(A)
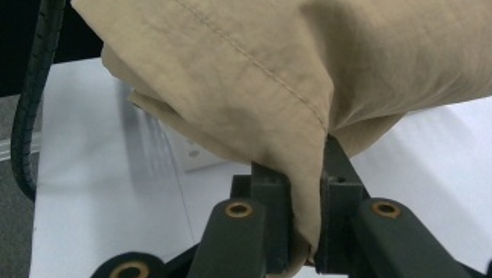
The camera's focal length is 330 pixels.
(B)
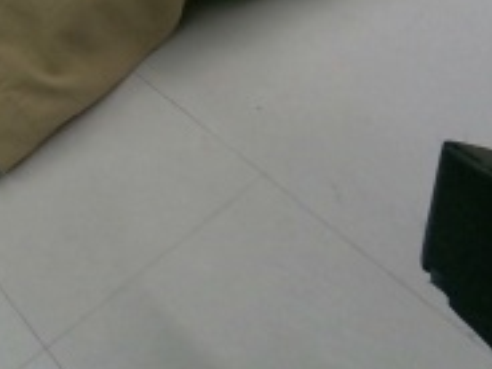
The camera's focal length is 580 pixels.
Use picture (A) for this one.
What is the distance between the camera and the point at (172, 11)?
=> 9.0 cm
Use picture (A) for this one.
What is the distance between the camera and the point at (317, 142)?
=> 8.3 cm
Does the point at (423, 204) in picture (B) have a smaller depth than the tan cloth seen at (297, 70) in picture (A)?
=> No
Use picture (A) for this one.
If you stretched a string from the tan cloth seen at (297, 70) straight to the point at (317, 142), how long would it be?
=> 1.9 cm
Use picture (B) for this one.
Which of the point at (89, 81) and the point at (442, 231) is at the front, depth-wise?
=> The point at (442, 231)
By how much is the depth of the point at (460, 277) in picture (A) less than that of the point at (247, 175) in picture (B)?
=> 15.8 cm
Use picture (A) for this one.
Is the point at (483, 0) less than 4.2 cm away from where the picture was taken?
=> No
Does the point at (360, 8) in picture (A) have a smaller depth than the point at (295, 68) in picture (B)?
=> Yes
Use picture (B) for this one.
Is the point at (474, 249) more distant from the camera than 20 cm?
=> No
